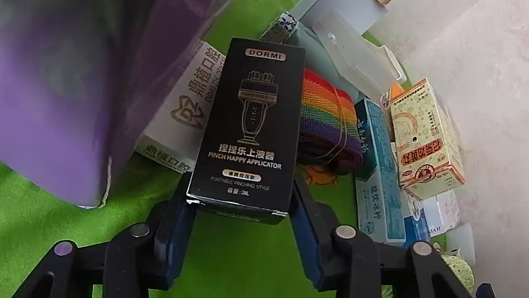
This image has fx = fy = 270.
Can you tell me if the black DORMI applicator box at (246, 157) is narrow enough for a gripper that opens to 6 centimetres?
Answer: Yes.
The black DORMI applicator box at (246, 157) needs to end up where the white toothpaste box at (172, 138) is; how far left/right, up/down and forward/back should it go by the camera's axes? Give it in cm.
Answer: 3.3 left / 0.6 up / 1.5 forward
